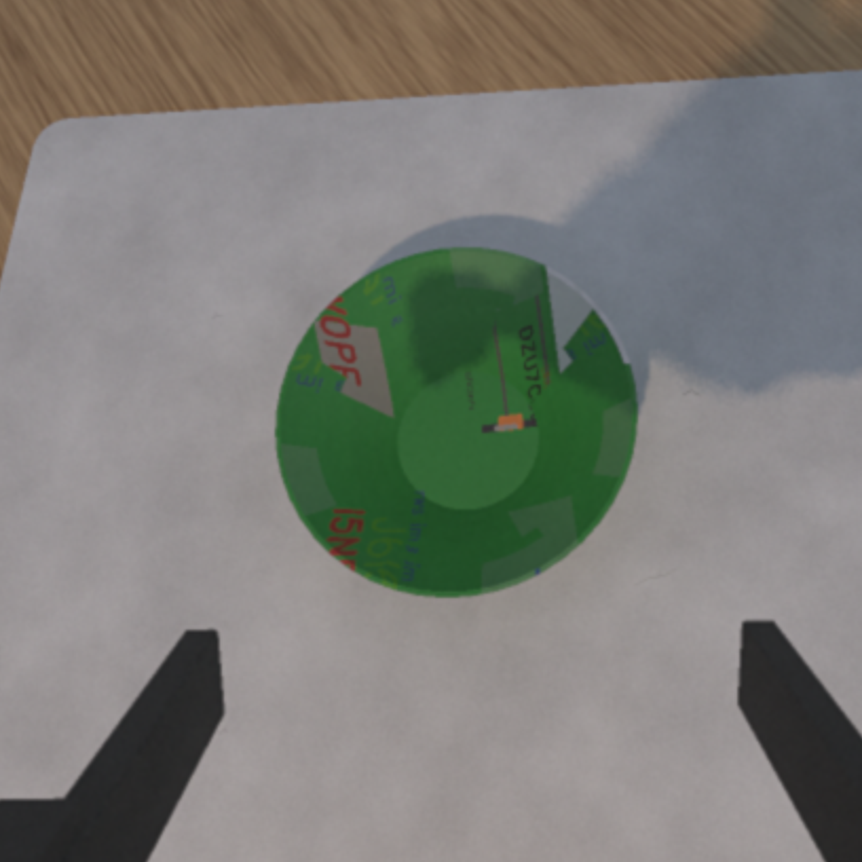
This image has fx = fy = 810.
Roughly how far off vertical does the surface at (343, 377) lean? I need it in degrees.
Roughly 42 degrees.

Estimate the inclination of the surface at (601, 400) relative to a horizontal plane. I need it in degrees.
Roughly 48 degrees.

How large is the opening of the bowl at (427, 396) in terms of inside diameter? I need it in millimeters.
Roughly 114 mm.

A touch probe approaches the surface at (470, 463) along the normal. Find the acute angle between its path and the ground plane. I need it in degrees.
Roughly 90 degrees.

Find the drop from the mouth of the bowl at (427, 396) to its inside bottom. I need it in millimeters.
Roughly 35 mm.

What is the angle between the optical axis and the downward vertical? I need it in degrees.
Roughly 19 degrees.

